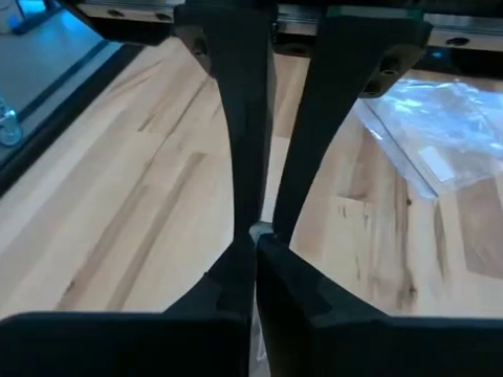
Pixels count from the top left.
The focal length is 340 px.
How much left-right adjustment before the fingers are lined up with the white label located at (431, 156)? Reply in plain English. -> Compared with the fingertips, the white label located at (431, 156) sits off to the side by 243 millimetres to the right.
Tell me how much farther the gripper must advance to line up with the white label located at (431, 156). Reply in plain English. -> The forward distance from the fingertips along the gripper's pointing direction to the white label located at (431, 156) is 306 millimetres.
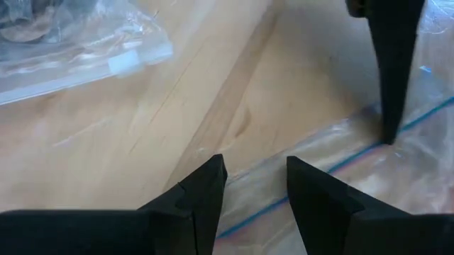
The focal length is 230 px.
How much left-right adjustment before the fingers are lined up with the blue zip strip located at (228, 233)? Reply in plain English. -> Compared with the fingertips, the blue zip strip located at (228, 233) sits off to the side by 11 millimetres to the left.
